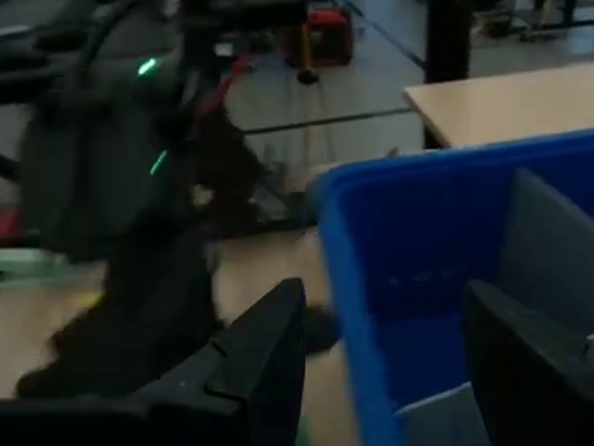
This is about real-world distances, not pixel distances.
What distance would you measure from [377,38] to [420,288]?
3.83 meters

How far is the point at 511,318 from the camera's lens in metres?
0.08

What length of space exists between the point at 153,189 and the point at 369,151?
233.6 centimetres

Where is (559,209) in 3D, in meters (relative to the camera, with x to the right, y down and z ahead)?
(0.222, -0.011, 0.395)

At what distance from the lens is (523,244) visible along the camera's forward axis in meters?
0.45

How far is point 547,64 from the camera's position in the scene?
3112 millimetres

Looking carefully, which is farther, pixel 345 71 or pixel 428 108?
pixel 345 71

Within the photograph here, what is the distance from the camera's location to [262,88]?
3.41 meters

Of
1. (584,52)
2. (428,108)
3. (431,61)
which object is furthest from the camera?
(584,52)

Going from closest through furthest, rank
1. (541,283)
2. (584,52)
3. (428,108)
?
(541,283)
(428,108)
(584,52)

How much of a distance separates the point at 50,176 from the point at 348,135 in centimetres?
251.8

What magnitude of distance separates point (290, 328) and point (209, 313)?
0.22 meters

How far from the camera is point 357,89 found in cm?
321.9

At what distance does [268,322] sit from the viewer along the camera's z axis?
0.08 m

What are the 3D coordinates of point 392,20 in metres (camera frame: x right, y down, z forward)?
(0.811, -1.719, 4.072)

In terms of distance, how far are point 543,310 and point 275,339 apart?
0.43 meters

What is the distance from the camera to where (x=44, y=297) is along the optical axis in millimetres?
705

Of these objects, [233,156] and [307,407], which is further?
[233,156]

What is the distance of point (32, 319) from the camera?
0.67m

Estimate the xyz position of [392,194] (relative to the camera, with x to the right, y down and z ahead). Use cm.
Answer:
(9.0, -2.7, 45.6)

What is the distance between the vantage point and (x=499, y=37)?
144.09 inches

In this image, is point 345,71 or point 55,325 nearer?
point 55,325

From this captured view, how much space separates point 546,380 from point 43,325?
2.311 ft
